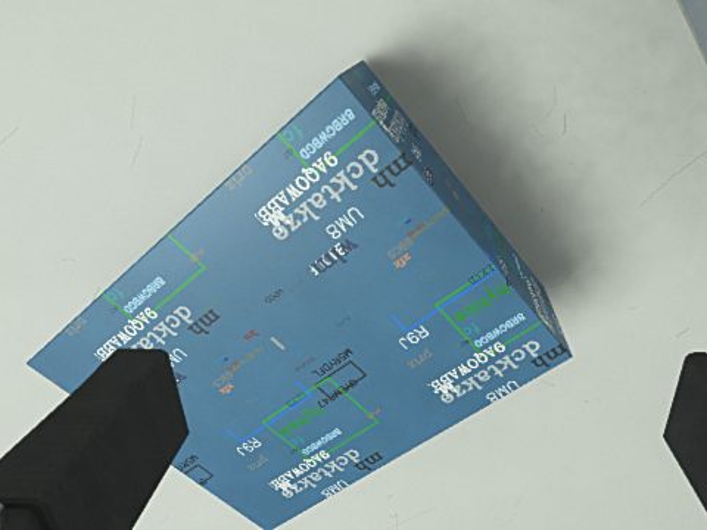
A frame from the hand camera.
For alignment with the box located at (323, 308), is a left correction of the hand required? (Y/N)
Y.
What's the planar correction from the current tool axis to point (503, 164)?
Slide 0.038 m right and 0.006 m up.
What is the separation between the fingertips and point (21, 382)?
Estimated at 0.338 m.
